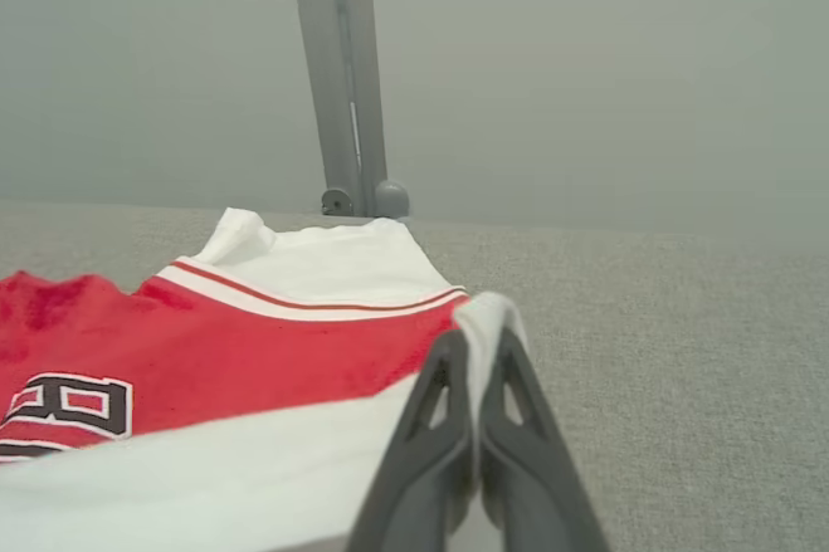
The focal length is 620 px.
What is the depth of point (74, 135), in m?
0.640
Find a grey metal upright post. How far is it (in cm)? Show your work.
Position in the image: (333, 35)
Edge pixels: (302, 36), (375, 27)
Apparent span = sqrt((375 - 302)**2 + (36 - 27)**2) = 74 px
Physical span ~ 6.7 cm
Distance = focal length * physical span / apparent span = 620 * 6.7 / 74 = 56.1 cm
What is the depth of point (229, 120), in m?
0.616
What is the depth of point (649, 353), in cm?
28.2
